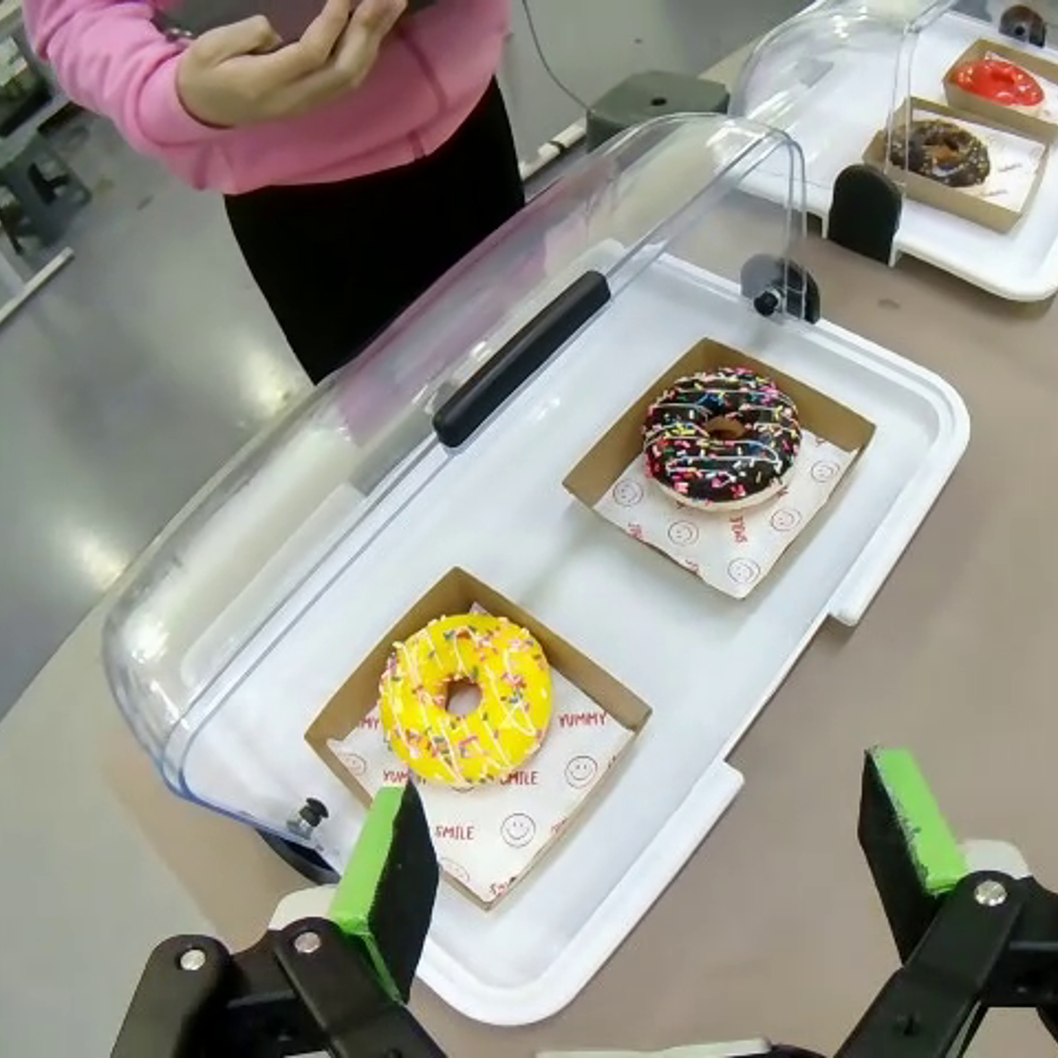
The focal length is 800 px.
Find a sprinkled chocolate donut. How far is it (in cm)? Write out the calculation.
Position in the image: (721, 435)
Endpoints: (644, 438), (801, 438)
Size in the image = 801 - 644 = 157 px
Actual size ≈ 9.1 cm
Depth = focal length × actual size / size in the image = 800 × 9.1 / 157 = 46.4 cm
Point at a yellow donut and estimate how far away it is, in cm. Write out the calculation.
Position in the image: (486, 651)
Endpoints: (465, 616), (465, 787)
Size in the image = 787 - 616 = 171 px
Actual size ≈ 9.1 cm
Depth = focal length × actual size / size in the image = 800 × 9.1 / 171 = 42.6 cm
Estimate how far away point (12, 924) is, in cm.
123.3
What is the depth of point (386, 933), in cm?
10.4
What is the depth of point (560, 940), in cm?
36.0
